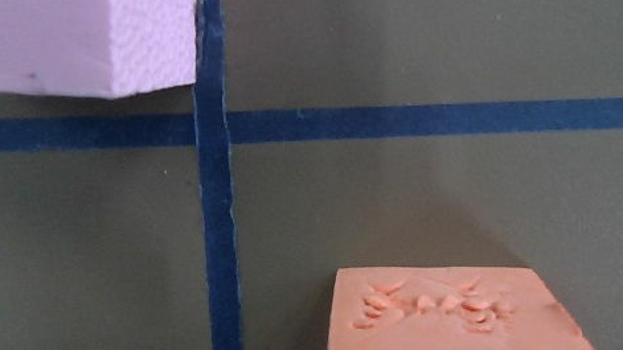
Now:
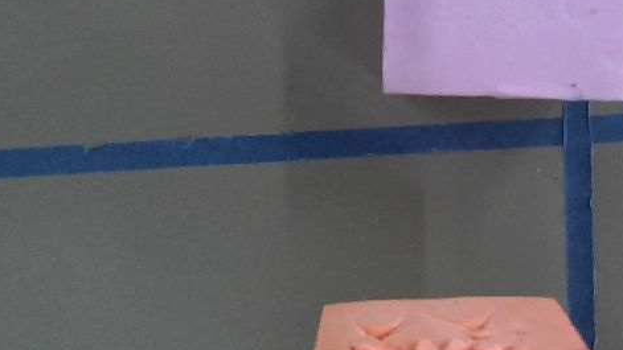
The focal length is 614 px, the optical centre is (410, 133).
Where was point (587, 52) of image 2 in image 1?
[49, 36]
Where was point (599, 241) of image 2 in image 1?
[245, 254]
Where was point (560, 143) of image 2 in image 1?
[191, 142]
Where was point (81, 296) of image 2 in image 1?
out of view
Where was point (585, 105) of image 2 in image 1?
[219, 98]
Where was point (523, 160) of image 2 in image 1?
[148, 161]
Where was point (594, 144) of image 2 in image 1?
[232, 144]
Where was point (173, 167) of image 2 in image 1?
out of view
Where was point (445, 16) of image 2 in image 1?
out of view
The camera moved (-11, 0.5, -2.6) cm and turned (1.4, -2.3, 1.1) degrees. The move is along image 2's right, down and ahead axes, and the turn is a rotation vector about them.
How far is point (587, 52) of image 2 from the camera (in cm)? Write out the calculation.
In image 1: (49, 36)
Lens distortion: small
Without the rotation = (49, 36) rotated by (-1.4, 2.3, -1.1) degrees = (81, 60)
Disparity in x = 81 - 587 = -506 px
Pixels from centre = 81 - 410 = -329 px
Depth = (focal length * move right - pixels from centre * move ahead) / disparity = (614 * (-11) - (-329) * (-2.6)) / (-506) = (-6754 - 855.4) / (-506) = -7609.4 / (-506) = 15.0 cm
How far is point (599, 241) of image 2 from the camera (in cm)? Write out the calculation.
In image 1: (245, 254)
Lens distortion: small
Without the rotation = (245, 254) rotated by (-1.4, 2.3, -1.1) degrees = (273, 271)
Disparity in x = 273 - 599 = -326 px
Pixels from centre = 273 - 410 = -137 px
Depth = (focal length * move right - pixels from centre * move ahead) / disparity = (614 * (-11) - (-137) * (-2.6)) / (-326) = (-6754 - 356.2) / (-326) = -7110.2 / (-326) = 21.8 cm
